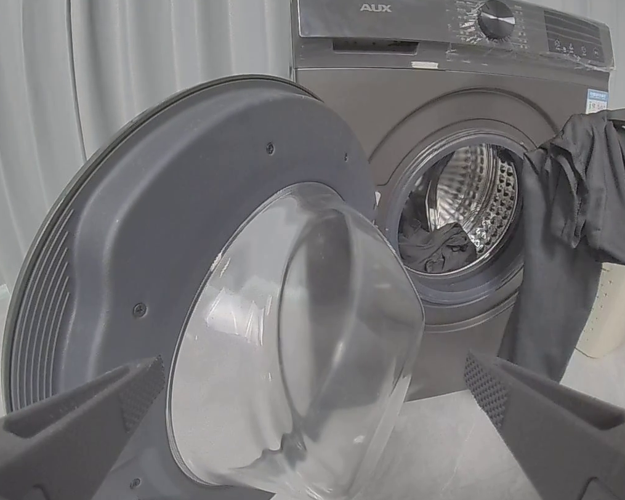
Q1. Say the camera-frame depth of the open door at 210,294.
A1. Roughly 0.190 metres.

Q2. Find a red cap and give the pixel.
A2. Not in the image.

